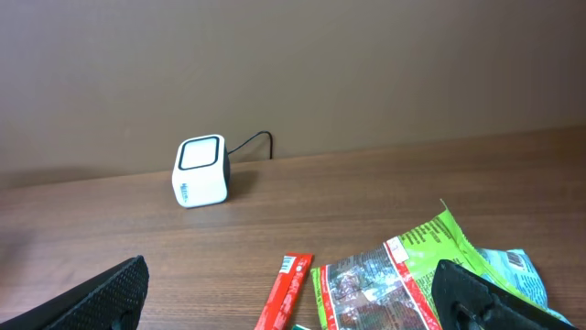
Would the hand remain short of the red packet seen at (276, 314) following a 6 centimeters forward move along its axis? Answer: Yes.
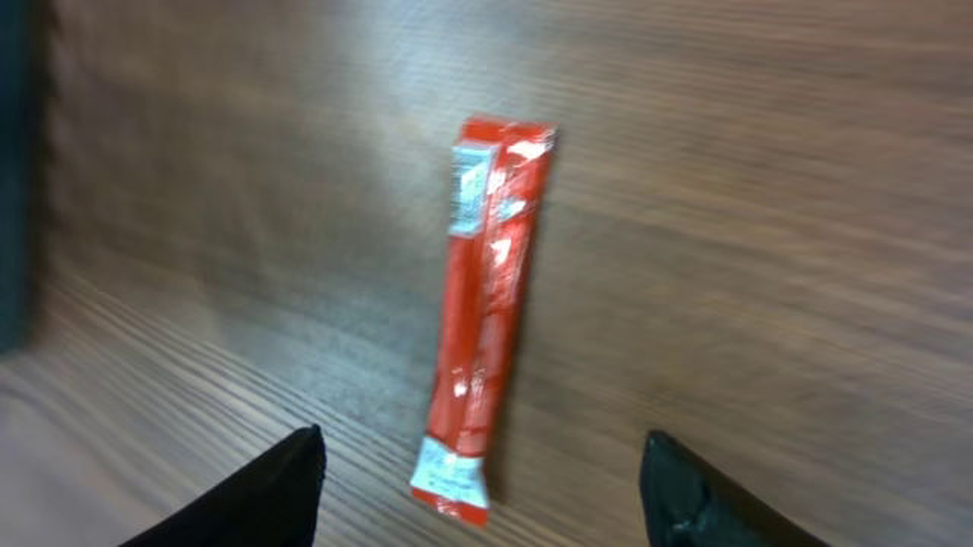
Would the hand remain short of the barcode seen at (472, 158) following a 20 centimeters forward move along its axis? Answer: No.
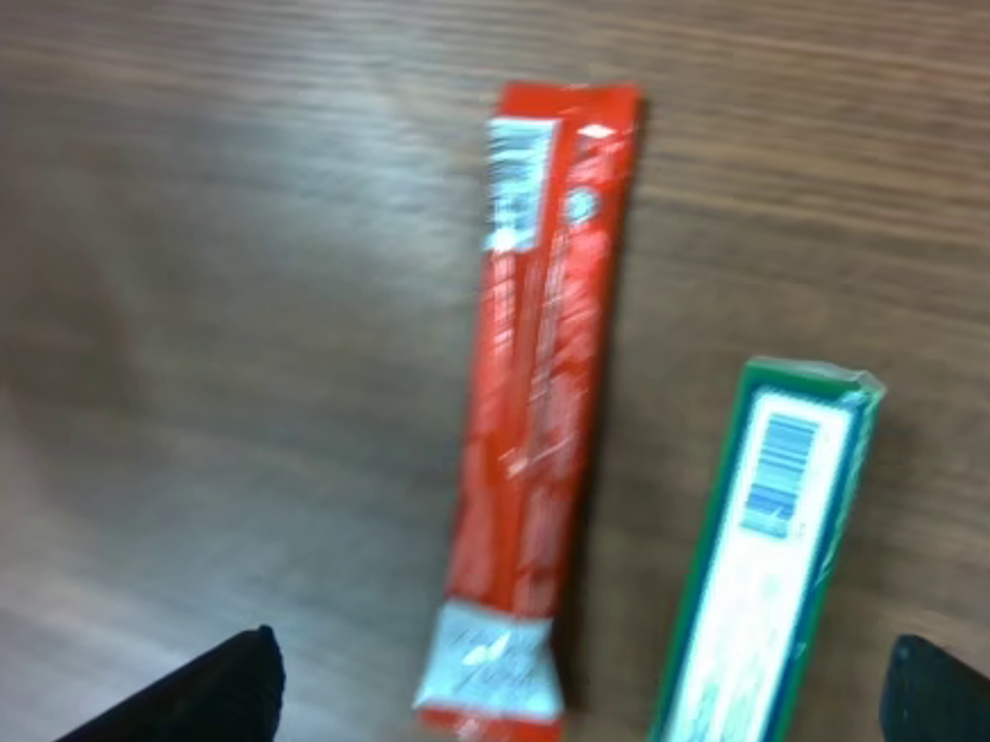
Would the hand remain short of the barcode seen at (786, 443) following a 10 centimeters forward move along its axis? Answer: No.
